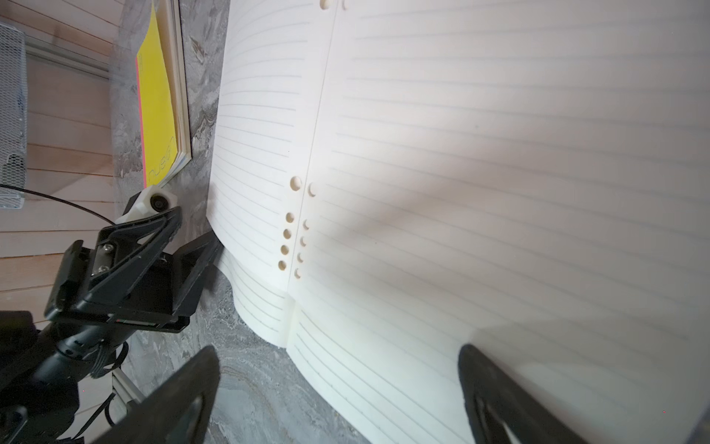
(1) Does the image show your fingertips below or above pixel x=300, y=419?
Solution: above
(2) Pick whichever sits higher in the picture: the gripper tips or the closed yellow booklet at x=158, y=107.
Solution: the closed yellow booklet at x=158, y=107
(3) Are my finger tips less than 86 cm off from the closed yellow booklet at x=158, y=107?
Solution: yep
